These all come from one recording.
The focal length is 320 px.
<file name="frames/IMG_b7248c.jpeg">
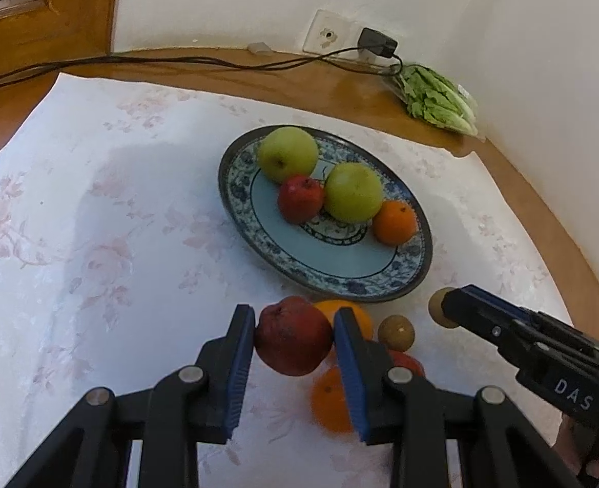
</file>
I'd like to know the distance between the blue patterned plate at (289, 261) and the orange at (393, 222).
~86 mm

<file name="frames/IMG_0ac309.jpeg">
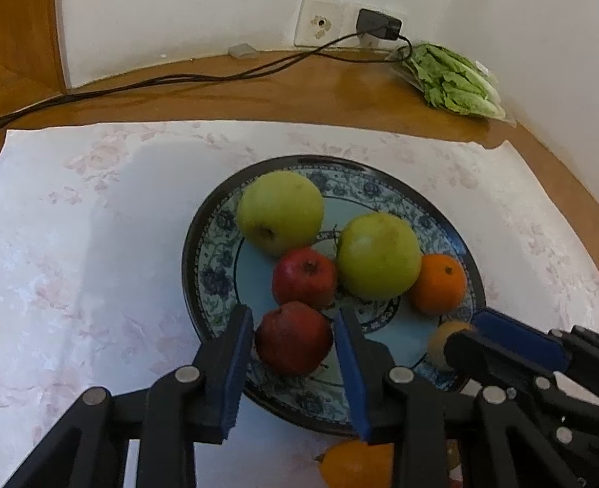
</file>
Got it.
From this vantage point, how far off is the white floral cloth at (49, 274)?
~135 mm

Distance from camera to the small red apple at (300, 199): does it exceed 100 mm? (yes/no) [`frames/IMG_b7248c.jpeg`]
yes

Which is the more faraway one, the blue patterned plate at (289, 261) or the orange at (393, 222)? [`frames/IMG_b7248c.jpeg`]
the orange

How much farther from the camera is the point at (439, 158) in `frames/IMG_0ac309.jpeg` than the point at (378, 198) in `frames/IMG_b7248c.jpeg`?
78 mm

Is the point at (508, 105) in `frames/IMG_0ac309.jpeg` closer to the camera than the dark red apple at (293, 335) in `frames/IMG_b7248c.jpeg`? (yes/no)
no

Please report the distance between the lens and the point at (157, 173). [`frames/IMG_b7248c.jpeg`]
~208 mm

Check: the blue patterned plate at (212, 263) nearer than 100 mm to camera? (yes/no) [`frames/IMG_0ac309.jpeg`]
no

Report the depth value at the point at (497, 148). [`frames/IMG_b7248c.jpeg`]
~635 mm

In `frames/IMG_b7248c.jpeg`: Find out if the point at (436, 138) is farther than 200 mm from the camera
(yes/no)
yes

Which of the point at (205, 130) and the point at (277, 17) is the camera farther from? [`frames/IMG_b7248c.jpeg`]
the point at (277, 17)

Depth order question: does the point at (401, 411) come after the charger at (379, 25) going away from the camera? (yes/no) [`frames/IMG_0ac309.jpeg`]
no

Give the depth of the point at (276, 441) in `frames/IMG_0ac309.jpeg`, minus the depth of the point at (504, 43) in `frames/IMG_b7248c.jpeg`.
-405 mm

